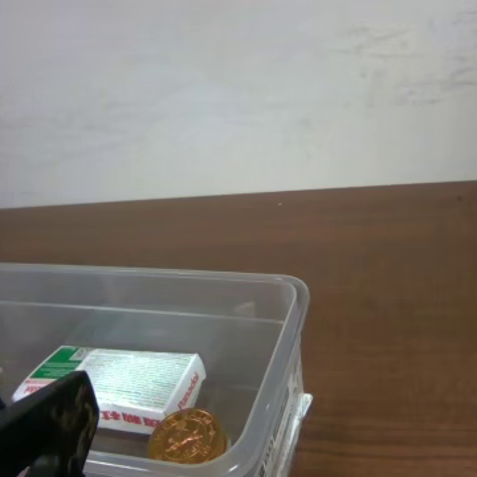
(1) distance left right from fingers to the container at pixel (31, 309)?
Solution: 213 millimetres left
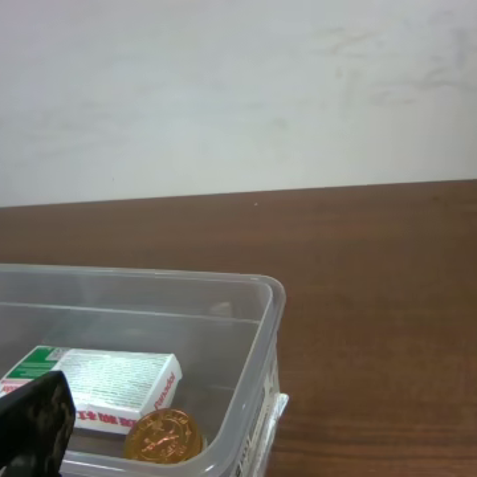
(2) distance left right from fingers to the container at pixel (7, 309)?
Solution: 213 millimetres left
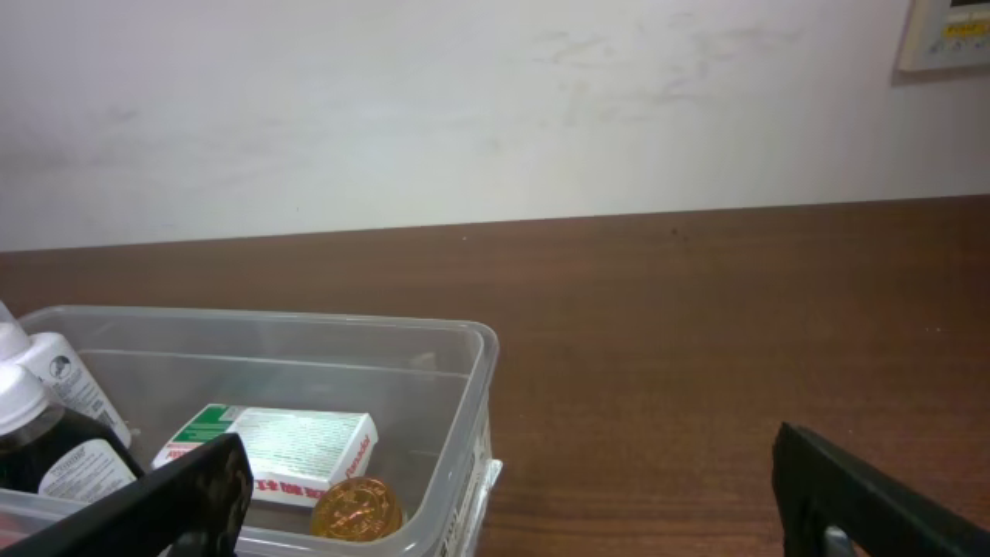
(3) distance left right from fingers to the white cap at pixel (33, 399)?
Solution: 226 millimetres left
